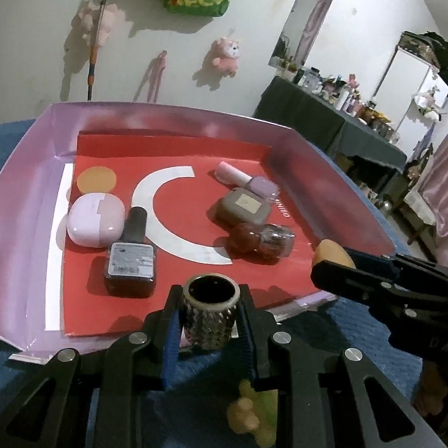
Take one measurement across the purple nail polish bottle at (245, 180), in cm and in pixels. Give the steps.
Real size ≈ 7.9 cm
Endpoints: (216, 168), (278, 194)
Size in the image = √((278 - 216)² + (194 - 168)²) = 67 px
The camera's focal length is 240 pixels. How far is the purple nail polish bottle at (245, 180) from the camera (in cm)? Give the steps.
Depth = focal length × real size / size in the image = 240 × 7.9 / 67 = 28.3 cm
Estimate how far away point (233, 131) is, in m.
0.29
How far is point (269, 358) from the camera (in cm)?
7.1
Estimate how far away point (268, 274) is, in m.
0.20
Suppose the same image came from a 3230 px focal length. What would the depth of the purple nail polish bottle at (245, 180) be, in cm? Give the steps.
Depth = focal length × real size / size in the image = 3230 × 7.9 / 67 = 380.9 cm
